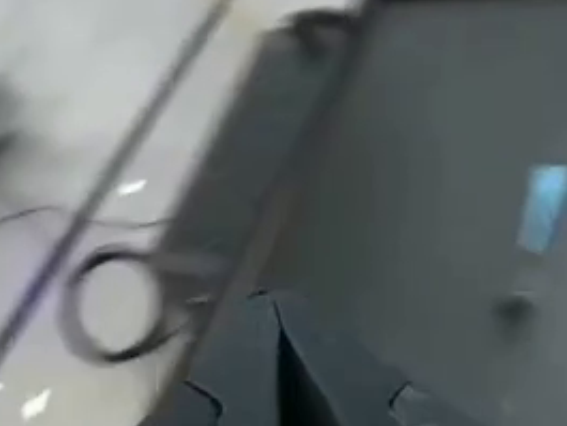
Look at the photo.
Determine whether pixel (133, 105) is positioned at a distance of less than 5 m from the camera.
Yes
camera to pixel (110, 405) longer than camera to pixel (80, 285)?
No
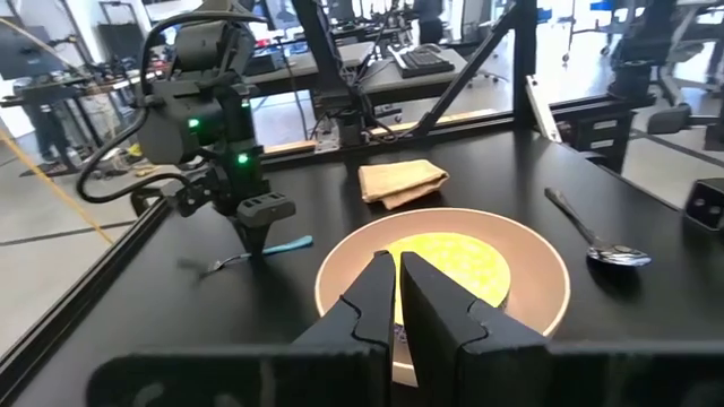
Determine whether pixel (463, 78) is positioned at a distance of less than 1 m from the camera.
Yes
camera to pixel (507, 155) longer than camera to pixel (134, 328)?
Yes
